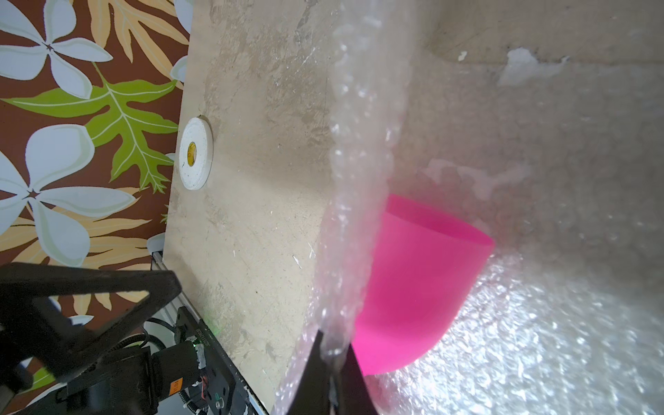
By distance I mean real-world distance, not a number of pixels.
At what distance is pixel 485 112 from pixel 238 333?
37.4cm

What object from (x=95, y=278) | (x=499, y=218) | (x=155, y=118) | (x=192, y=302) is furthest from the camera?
(x=155, y=118)

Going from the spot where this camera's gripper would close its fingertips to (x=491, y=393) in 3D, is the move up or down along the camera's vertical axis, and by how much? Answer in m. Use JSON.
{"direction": "down", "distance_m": 0.061}

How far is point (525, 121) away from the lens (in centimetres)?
14.2

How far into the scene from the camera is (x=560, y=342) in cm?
13.0

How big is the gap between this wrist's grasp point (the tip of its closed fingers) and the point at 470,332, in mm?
117

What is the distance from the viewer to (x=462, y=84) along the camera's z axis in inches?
6.44

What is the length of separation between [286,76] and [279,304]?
0.836 ft

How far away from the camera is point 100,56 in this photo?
42.6 cm

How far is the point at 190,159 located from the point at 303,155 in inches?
11.32

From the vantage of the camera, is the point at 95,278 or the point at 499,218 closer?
the point at 95,278

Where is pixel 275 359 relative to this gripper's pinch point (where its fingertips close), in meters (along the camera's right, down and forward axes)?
(-0.068, 0.122, 0.188)

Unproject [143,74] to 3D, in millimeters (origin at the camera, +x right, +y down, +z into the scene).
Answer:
(-383, -254, 477)

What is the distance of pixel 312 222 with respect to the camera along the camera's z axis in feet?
0.818

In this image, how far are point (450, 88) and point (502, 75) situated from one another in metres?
0.031

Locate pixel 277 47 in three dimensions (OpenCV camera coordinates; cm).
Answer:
(-6.7, -18.7, 29.2)

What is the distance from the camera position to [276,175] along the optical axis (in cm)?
28.9

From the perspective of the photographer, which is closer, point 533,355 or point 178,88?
point 533,355

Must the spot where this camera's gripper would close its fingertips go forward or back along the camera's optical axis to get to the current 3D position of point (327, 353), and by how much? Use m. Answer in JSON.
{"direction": "back", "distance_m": 0.019}

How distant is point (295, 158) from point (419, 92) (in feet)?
0.468

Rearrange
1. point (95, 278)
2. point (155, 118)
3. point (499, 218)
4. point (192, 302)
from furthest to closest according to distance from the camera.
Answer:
point (155, 118) > point (192, 302) > point (499, 218) > point (95, 278)

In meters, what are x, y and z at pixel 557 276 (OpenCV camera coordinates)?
(0.129, 0.037, 0.132)

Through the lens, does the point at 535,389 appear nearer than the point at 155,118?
Yes

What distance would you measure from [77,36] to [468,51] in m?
0.609

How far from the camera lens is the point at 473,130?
0.521 feet

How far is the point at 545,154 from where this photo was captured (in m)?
0.136

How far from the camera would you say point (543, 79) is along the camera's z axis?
0.450ft
